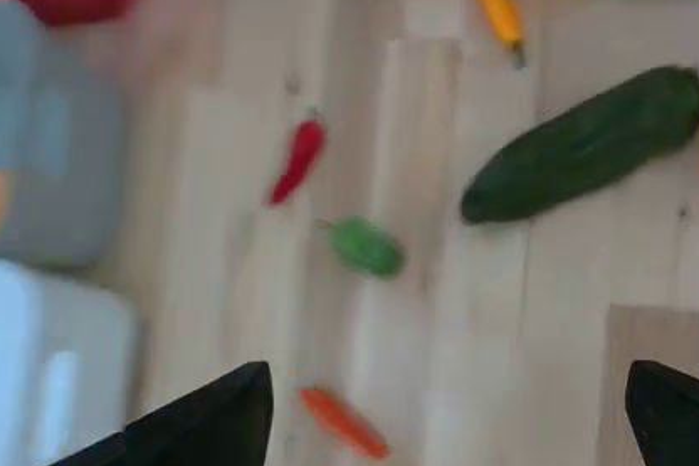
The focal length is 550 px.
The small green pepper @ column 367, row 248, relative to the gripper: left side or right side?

left

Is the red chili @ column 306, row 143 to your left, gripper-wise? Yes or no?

yes

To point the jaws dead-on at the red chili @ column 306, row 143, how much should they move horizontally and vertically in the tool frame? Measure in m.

0.065 m left; 0.030 m up

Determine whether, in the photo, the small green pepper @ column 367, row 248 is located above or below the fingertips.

above

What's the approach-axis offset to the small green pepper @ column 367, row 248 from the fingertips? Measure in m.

0.183 m

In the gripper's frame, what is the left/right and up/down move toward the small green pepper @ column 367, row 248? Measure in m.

0.028 m left; 0.020 m down

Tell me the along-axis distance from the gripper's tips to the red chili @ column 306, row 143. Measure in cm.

22.8 cm

